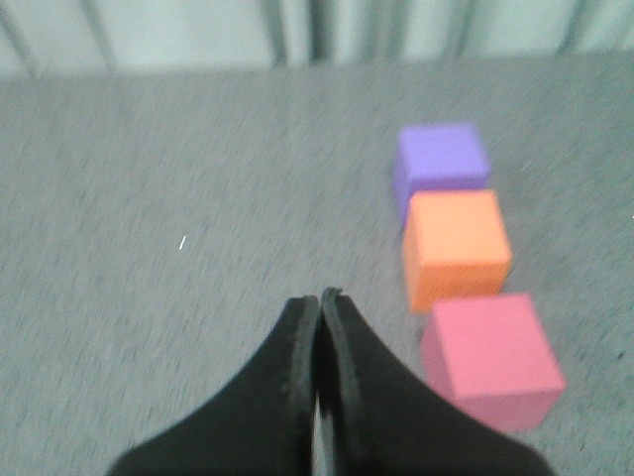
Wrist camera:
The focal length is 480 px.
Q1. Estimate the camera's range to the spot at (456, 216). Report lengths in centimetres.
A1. Around 34.9 centimetres.

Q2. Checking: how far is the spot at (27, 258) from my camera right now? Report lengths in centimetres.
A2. Around 41.5 centimetres.

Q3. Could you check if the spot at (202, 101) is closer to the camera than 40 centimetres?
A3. No.

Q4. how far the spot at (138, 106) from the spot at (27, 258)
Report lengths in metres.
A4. Around 0.223 metres.

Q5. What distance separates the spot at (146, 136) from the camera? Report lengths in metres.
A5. Around 0.525 metres.

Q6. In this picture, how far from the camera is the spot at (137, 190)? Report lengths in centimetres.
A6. Around 46.8 centimetres.

